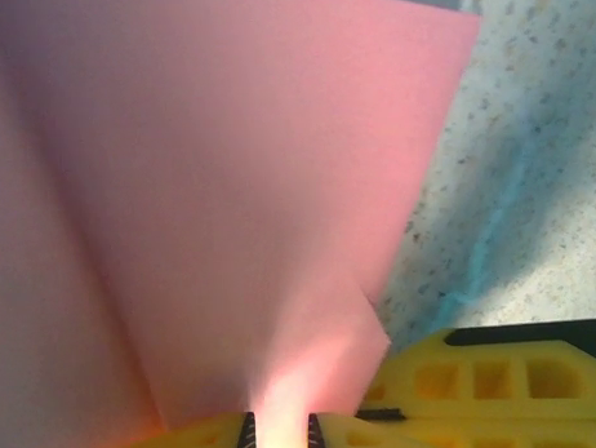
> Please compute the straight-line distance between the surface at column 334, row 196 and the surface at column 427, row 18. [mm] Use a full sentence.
The distance from the surface at column 334, row 196 to the surface at column 427, row 18 is 31 millimeters.
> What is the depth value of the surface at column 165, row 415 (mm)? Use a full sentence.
The surface at column 165, row 415 has a depth from the camera of 80 millimeters.
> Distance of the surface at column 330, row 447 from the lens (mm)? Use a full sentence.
The camera sees the surface at column 330, row 447 at a depth of 72 millimeters.
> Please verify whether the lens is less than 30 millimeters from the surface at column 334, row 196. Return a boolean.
False
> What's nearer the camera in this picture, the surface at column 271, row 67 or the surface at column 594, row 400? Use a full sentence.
Of the surface at column 271, row 67 and the surface at column 594, row 400, the camera is closer to the surface at column 271, row 67.
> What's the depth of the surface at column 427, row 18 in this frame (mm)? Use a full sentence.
The depth of the surface at column 427, row 18 is 80 millimeters.
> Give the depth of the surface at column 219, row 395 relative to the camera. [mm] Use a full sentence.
As far as I can tell, the surface at column 219, row 395 is 87 millimeters from the camera.
